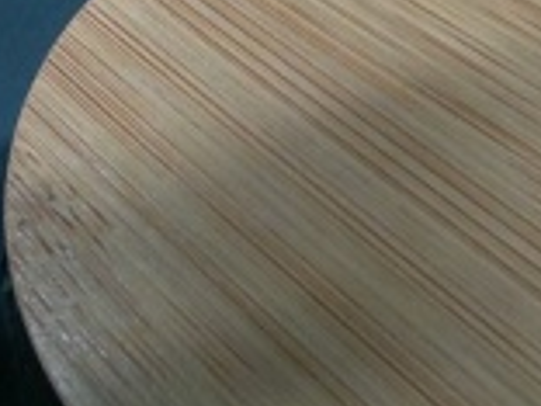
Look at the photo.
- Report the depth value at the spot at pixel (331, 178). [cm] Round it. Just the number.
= 7
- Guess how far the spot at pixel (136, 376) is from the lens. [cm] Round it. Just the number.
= 7
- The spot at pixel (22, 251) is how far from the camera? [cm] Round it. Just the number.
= 7
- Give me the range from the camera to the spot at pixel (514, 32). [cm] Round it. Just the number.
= 8
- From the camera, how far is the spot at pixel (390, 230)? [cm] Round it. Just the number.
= 7
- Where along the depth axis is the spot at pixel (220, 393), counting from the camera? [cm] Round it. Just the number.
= 7
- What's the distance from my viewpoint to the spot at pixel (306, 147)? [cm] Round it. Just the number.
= 7
